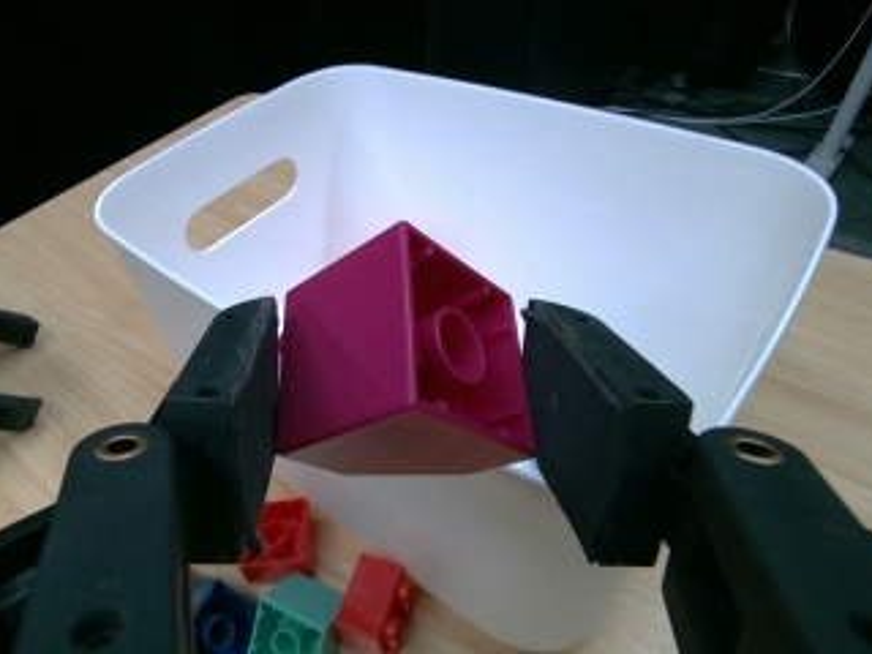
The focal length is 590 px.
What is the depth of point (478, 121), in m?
0.304
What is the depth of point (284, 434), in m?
0.098
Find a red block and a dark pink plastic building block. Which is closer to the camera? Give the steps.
Red block: pixel (377, 609), depth ≈ 23.6 cm
Dark pink plastic building block: pixel (399, 396), depth ≈ 8.3 cm
Depths: 8.3 < 23.6
Closer: dark pink plastic building block
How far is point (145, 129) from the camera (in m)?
1.071
